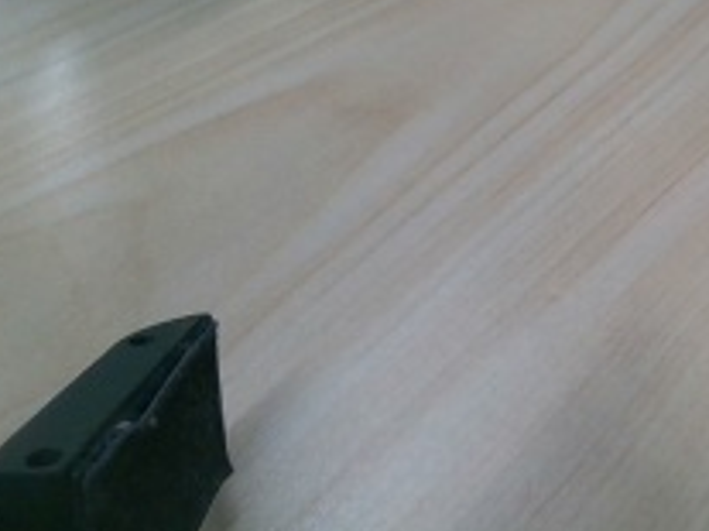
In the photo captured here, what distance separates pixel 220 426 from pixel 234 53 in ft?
0.282

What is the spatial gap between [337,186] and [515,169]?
36mm

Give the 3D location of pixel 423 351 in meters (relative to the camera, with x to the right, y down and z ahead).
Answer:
(0.012, 0.014, 0.124)

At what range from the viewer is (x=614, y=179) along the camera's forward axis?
14.6 centimetres

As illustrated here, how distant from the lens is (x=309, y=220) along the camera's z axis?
0.456 feet

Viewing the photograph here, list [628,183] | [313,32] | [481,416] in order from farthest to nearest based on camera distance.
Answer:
[313,32] > [628,183] > [481,416]

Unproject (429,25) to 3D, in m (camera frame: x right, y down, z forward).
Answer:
(0.017, -0.054, 0.171)

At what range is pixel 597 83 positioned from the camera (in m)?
0.162

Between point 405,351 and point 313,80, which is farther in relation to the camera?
point 313,80

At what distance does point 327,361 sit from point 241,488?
0.024 m

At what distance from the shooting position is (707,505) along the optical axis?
0.109 m

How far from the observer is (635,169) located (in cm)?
14.8

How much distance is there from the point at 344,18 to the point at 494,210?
0.061 m

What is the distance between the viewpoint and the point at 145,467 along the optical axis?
7.5 cm

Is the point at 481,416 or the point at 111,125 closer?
the point at 481,416

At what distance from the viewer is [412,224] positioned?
139mm

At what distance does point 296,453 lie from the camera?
0.114 m

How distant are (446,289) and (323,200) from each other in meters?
0.029

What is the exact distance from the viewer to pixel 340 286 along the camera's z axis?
0.430 feet

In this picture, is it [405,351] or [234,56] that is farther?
[234,56]

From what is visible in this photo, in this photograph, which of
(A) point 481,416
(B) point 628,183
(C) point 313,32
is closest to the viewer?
(A) point 481,416

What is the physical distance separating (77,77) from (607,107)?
110 mm

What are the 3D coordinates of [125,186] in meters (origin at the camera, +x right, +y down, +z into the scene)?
(-0.042, -0.014, 0.143)
